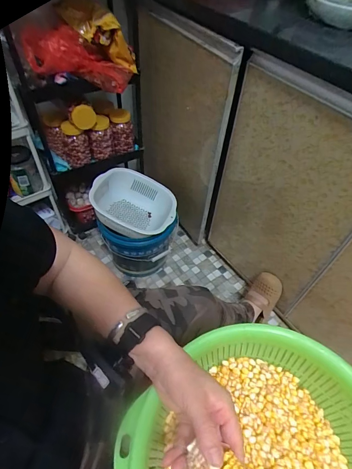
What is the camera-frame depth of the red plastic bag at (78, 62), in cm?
81.9
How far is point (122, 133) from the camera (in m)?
1.035
